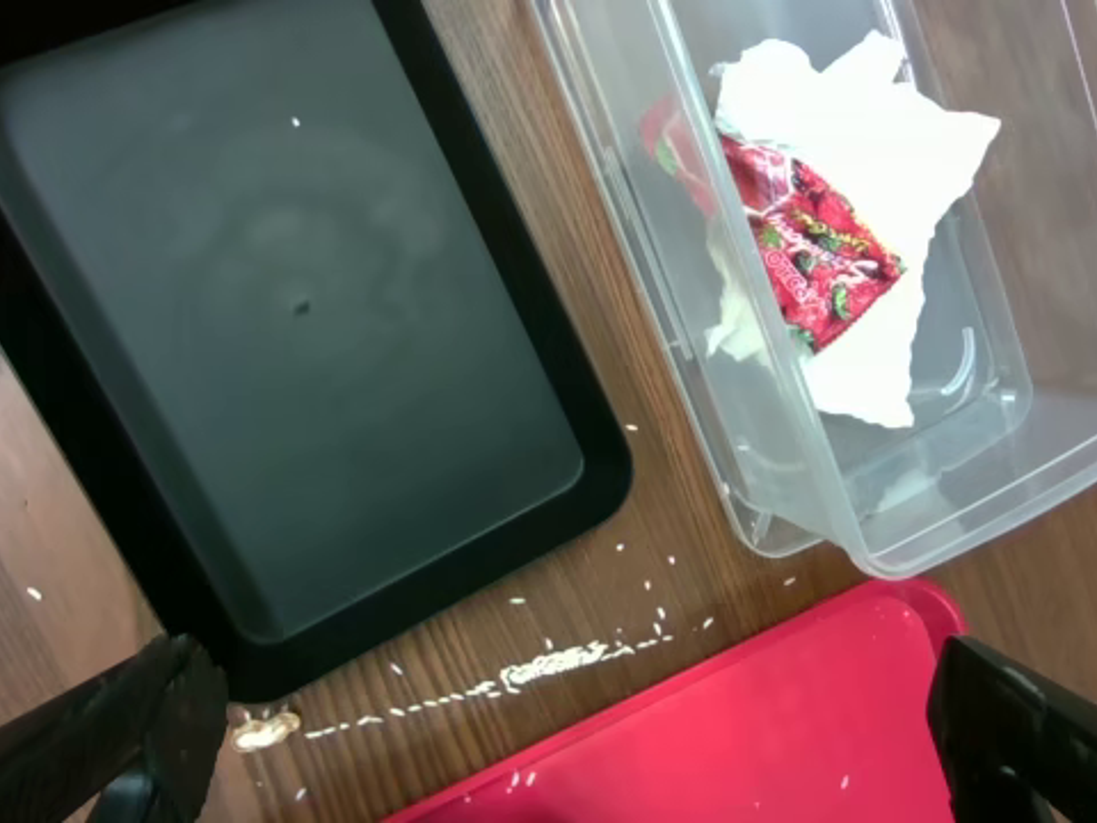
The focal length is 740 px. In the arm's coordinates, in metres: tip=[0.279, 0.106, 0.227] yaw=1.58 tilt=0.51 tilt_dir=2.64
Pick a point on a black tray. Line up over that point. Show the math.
Black tray: pixel (218, 206)
Spot straight below the gripper: (428, 482)
Error right in the image ≈ -0.086 m
Error up in the image ≈ 0.114 m
Image right, in the arm's axes = (cos(yaw), sin(yaw)) = (cos(1.58), sin(1.58)) = (-0.009, 1.000)
Image up, in the arm's axes = (-sin(yaw), cos(yaw)) = (-1.000, -0.009)
Move = error right × image right + error up × image up = -0.086 × (-0.009, 1.000) + 0.114 × (-1.000, -0.009) = (-0.113, -0.087) m
Target = tip + move = (0.279, 0.106) + (-0.113, -0.087) = (0.166, 0.019) m
Length of the move = √((-0.113)² + (-0.087)²) = 0.143 m
Lined up already (within 0.02 m)? 0.143 ≥ 0.02, so no
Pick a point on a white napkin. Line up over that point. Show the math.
White napkin: pixel (899, 149)
Spot straight below the gripper: (428, 482)
Error right in the image ≈ 0.206 m
Error up in the image ≈ 0.154 m
Image right, in the arm's axes = (cos(yaw), sin(yaw)) = (cos(1.58), sin(1.58)) = (-0.009, 1.000)
Image up, in the arm's axes = (-sin(yaw), cos(yaw)) = (-1.000, -0.009)
Move = error right × image right + error up × image up = 0.206 × (-0.009, 1.000) + 0.154 × (-1.000, -0.009) = (-0.156, 0.205) m
Target = tip + move = (0.279, 0.106) + (-0.156, 0.205) = (0.123, 0.311) m
Length of the move = √((-0.156)² + 0.205²) = 0.258 m
Lined up already (within 0.02 m)? 0.258 ≥ 0.02, so no
